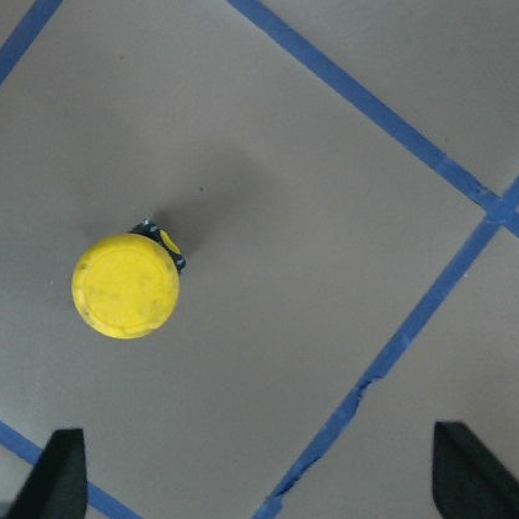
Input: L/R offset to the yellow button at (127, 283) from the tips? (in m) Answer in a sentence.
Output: Relative to the jaws, the side-to-side position of the yellow button at (127, 283) is 0.043 metres left.
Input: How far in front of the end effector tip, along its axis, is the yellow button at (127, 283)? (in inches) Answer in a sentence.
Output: Along where the gripper points, the separation between its tips and the yellow button at (127, 283) is 2.0 inches.
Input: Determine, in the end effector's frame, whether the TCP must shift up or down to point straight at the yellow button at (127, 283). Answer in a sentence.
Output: For pointing at the yellow button at (127, 283), the required vertical shift in gripper coordinates is up.
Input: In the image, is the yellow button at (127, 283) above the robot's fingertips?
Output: Yes.
